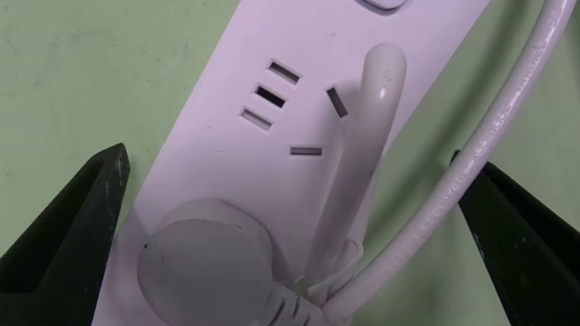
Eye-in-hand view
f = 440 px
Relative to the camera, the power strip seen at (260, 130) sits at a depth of 10.4 cm.
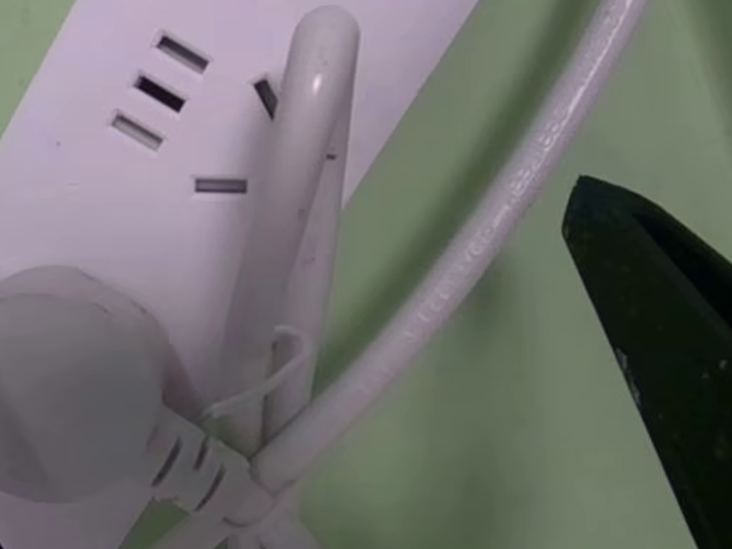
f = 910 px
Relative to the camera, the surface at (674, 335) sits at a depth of 10.7 cm.
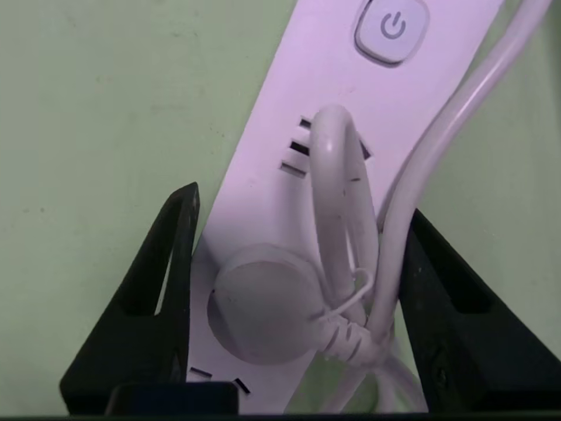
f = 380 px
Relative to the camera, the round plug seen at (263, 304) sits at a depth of 10.7 cm.
